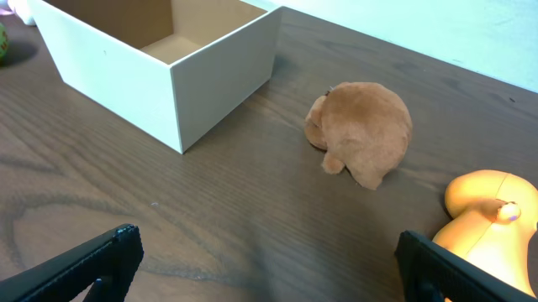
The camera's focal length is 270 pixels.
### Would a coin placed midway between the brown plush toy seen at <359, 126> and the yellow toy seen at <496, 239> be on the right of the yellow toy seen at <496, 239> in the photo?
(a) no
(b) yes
a

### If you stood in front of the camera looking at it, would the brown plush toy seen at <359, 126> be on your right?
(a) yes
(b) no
b

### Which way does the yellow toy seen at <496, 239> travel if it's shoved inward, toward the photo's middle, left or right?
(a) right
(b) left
b

